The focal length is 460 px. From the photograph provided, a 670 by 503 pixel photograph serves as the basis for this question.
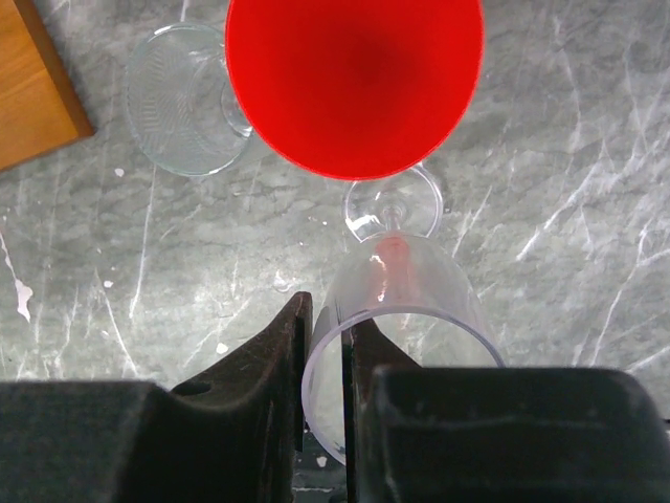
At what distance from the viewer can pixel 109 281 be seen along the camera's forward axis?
372 mm

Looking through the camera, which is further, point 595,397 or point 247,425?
point 247,425

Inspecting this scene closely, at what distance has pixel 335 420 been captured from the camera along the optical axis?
12.7cm

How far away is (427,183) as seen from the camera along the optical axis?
0.31 metres

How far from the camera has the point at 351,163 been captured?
157mm

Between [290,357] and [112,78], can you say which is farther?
[112,78]

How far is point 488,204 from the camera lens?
1.026 feet

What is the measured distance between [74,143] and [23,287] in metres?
0.14

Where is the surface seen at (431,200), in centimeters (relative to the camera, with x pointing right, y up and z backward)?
(6.8, 3.6, -31.7)

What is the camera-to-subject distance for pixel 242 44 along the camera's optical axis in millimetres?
147

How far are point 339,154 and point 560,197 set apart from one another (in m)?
0.21

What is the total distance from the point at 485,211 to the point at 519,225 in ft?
0.09

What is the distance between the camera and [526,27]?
0.908 ft

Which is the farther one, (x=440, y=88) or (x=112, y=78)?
(x=112, y=78)

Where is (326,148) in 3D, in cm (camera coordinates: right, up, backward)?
(-0.3, 3.6, -16.1)

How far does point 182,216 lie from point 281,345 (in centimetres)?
27.2

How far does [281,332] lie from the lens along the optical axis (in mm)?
107

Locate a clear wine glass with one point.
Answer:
(407,288)
